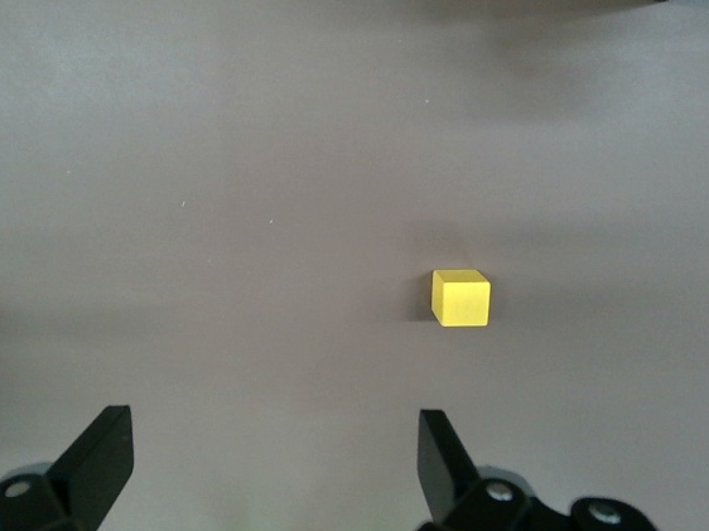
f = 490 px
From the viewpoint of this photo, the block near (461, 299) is 51.3 centimetres away.
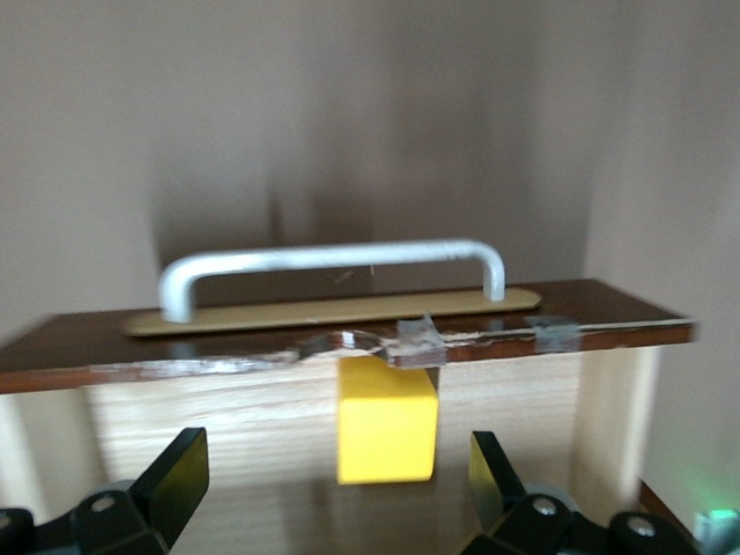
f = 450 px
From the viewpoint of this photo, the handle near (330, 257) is 18.4 centimetres away.
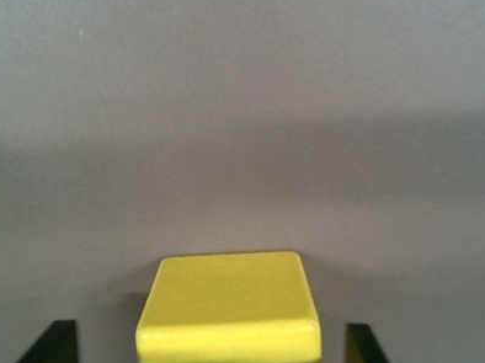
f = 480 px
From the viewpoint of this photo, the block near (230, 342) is 13.1 centimetres away.
